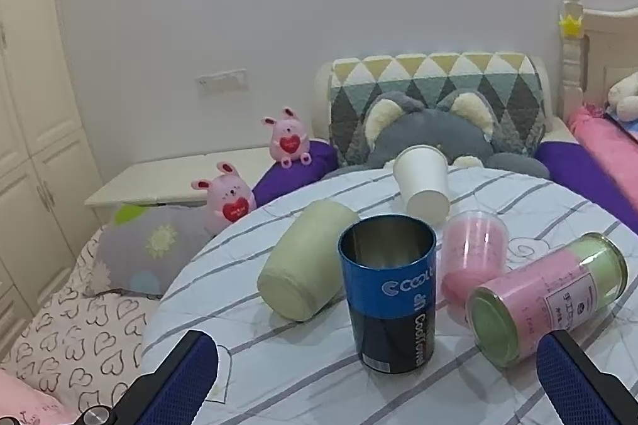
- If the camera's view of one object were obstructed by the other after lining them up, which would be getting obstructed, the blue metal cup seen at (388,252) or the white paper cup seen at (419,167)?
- The white paper cup.
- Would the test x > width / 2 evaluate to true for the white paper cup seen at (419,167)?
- Yes.
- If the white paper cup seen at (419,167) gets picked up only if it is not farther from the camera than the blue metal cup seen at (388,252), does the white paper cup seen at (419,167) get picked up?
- No.
